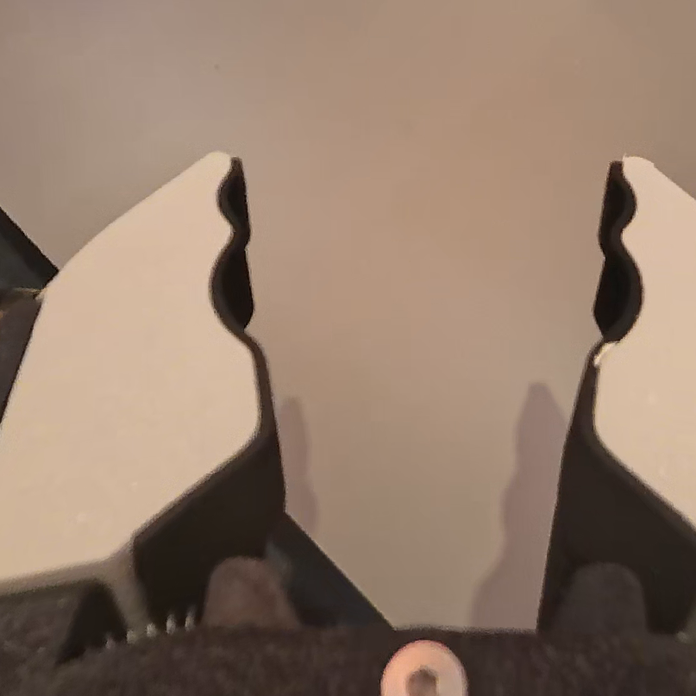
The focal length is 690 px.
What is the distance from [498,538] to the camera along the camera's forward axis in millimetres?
217

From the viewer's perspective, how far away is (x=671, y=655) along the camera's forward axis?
54mm

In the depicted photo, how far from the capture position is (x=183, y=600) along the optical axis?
77mm

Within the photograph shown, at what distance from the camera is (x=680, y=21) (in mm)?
284

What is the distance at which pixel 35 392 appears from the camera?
83 mm

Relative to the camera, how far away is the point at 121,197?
32.9cm

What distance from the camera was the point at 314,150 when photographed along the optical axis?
0.31 meters

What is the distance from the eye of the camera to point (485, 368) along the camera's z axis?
0.790 feet

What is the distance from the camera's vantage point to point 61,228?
32.9cm

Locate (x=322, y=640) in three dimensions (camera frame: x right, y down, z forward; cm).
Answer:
(-0.1, 2.0, 5.8)
